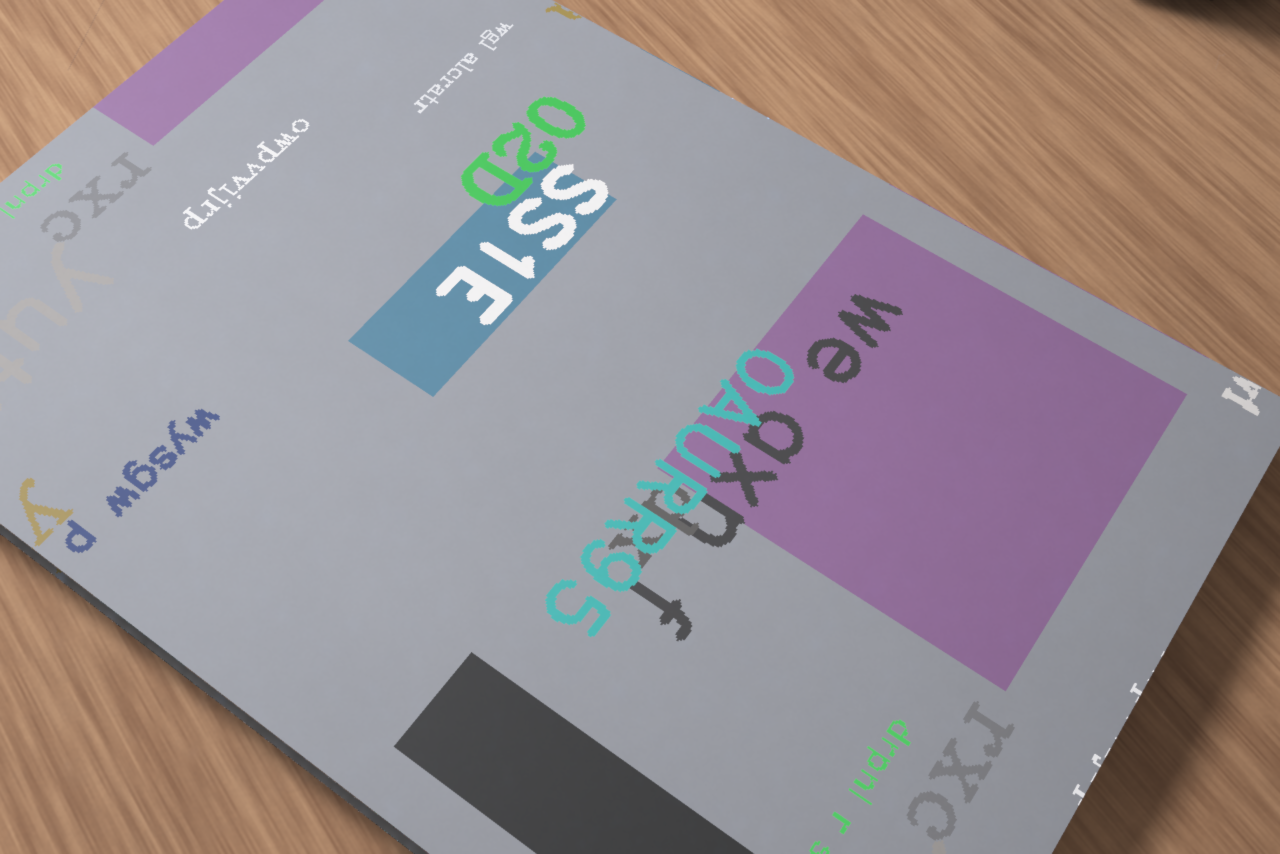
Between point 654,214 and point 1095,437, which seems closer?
point 1095,437

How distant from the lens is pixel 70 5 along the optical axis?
31.3 centimetres

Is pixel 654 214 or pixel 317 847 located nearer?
pixel 317 847

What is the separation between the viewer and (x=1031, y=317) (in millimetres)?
264

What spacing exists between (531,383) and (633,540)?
35mm

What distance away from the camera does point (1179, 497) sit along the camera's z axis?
0.246m

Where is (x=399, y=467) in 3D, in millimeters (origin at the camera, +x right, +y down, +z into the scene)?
(-41, 7, 245)

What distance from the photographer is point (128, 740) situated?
0.232m

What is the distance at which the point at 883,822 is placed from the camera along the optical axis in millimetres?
217

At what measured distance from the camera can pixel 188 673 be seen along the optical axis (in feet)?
0.778

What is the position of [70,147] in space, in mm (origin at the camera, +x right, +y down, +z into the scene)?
(-111, -54, 278)

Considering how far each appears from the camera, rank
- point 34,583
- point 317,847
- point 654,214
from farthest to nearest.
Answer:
point 654,214
point 34,583
point 317,847

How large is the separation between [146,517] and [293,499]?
24 millimetres

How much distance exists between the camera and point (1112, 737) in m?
0.225

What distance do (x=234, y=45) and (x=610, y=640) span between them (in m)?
0.150

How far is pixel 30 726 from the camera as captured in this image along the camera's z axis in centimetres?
23.3

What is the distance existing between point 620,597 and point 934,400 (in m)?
0.068

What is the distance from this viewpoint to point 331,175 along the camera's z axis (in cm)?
27.6

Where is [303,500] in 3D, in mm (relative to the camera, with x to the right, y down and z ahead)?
(-57, 12, 241)

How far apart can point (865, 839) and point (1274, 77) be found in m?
0.198

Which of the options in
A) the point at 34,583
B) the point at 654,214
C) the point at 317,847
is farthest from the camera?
the point at 654,214

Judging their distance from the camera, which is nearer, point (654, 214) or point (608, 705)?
point (608, 705)

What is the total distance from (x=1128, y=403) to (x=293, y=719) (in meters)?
0.153
